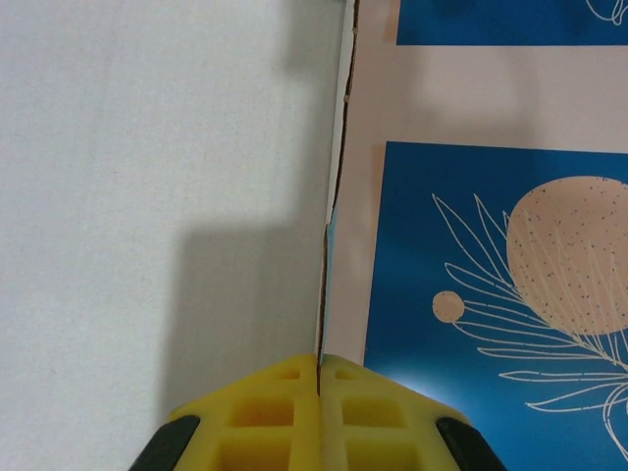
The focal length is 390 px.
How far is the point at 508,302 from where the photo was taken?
0.427 metres

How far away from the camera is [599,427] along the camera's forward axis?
0.399m

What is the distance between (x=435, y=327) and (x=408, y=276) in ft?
0.211

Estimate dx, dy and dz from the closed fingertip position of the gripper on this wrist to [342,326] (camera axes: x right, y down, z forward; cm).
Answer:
(3.5, 7.3, 36.0)

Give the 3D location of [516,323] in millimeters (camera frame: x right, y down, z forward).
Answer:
(226, 97, 423)

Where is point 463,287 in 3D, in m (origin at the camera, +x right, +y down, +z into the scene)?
(0.172, 0.058, 0.437)

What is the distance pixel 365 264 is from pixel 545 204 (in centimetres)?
21.2

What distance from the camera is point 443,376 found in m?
0.431

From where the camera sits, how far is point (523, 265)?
0.427m

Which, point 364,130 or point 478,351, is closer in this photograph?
point 478,351

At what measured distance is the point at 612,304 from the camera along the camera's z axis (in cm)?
40.7

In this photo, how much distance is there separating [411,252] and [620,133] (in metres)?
0.263

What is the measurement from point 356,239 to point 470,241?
13.0cm

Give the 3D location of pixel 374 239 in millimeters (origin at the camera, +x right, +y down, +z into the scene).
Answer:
(74, 5, 459)

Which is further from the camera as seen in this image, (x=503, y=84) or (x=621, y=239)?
(x=503, y=84)

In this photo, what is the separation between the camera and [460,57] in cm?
46.2

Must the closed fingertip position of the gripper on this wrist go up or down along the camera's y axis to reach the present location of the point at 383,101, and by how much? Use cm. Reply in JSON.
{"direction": "up", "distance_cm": 19.9}

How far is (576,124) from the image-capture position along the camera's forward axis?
43.2 centimetres

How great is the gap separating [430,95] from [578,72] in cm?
16.5

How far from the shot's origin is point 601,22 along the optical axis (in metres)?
0.437

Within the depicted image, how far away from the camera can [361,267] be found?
458 millimetres

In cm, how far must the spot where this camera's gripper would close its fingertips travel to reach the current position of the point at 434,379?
38.7

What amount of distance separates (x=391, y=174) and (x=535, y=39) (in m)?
0.230
